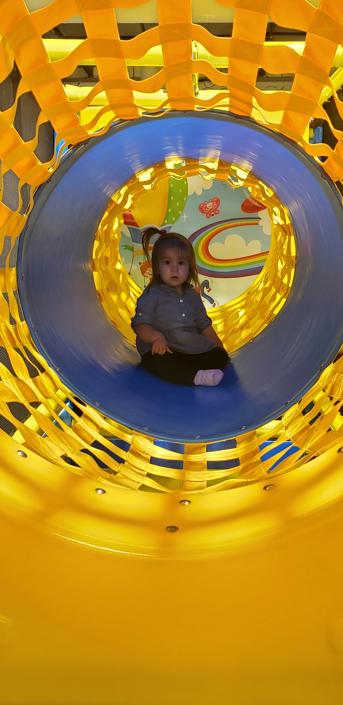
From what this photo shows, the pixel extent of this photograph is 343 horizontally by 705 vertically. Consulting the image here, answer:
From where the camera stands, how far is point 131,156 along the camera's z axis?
1.94 m

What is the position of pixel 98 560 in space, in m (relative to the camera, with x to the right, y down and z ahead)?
(-0.11, 0.31, 0.84)

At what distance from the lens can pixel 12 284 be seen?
1.48 metres

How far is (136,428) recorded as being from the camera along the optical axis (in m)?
1.51

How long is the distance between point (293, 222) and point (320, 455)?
1.25 meters

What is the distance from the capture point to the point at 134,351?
2.13 meters

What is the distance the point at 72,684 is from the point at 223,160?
5.62 ft

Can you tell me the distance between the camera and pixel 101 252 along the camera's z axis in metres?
2.17

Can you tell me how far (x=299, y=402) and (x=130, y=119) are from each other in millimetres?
852

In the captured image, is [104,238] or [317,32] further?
[104,238]

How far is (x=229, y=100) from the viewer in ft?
4.19

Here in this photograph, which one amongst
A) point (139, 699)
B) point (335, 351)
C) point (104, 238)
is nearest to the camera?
point (139, 699)

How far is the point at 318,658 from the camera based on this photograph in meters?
0.77

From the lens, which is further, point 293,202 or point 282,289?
point 282,289

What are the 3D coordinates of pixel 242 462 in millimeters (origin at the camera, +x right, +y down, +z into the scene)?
(180, 280, 1403)

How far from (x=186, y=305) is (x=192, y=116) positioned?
85 centimetres

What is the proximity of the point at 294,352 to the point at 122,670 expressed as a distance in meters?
1.17

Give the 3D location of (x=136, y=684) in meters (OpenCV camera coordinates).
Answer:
(-0.05, 0.46, 0.79)

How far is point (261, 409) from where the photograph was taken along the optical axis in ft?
5.10

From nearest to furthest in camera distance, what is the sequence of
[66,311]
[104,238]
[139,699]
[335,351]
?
[139,699], [335,351], [66,311], [104,238]

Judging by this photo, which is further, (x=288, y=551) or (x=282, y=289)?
(x=282, y=289)

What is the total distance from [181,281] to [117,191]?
44cm

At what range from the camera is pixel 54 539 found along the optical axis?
0.83 meters
